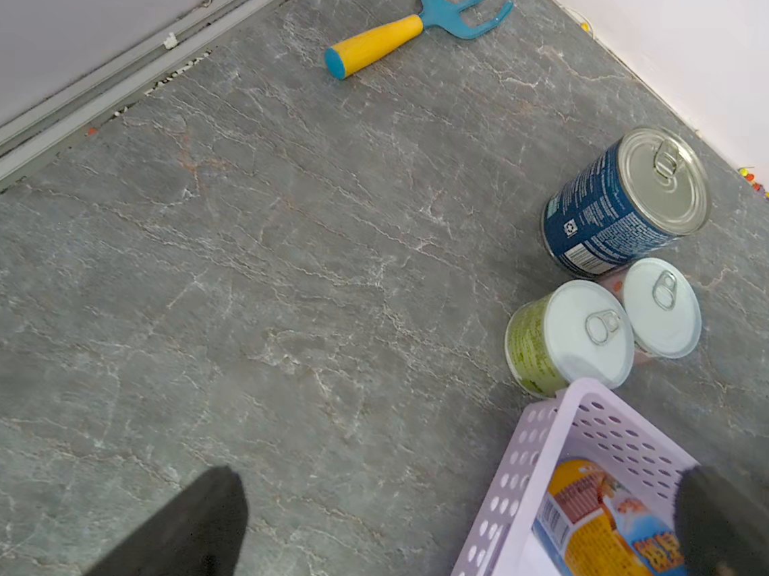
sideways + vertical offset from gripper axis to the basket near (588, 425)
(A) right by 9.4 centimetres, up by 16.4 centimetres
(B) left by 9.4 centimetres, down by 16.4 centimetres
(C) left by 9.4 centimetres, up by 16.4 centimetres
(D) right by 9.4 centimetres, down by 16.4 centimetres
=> D
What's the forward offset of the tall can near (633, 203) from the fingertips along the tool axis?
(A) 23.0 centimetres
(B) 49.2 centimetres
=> A
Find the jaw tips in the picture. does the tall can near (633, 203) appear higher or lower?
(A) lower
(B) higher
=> B
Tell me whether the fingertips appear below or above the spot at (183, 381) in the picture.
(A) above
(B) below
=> B
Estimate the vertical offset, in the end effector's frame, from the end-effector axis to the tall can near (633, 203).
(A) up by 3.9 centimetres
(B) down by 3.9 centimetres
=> B
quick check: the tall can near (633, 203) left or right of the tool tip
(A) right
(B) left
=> A
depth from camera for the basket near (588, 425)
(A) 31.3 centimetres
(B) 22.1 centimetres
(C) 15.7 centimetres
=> A
